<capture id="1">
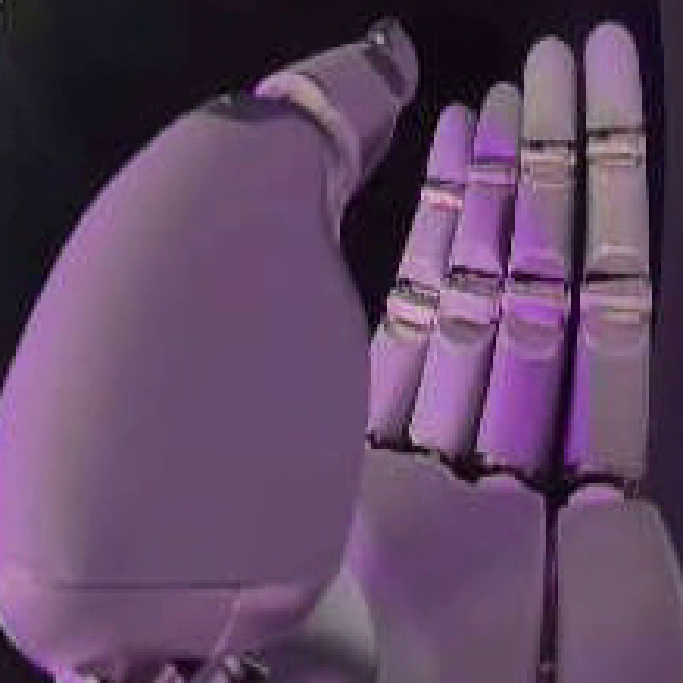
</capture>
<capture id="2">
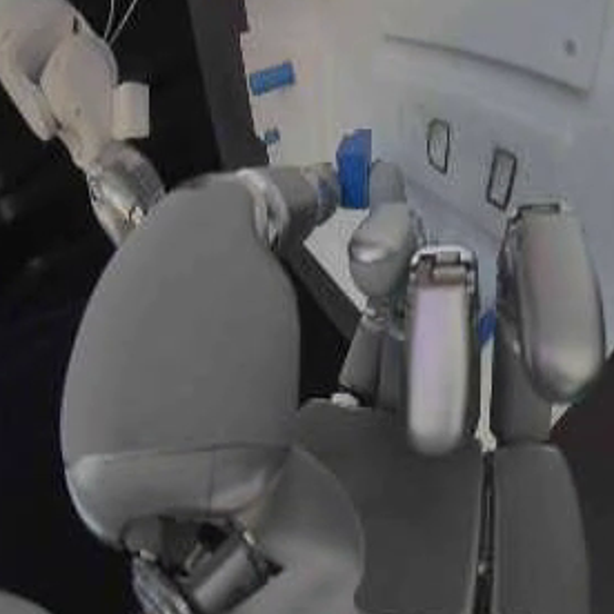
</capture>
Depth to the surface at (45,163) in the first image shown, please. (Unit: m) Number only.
0.654

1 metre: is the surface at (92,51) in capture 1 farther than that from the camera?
no

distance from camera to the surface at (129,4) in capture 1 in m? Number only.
0.659

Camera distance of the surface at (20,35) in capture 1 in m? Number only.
0.705

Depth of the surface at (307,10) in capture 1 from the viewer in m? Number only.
0.585

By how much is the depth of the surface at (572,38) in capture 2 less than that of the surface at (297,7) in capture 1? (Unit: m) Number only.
0.530

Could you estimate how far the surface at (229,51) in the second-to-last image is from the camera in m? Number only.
0.610

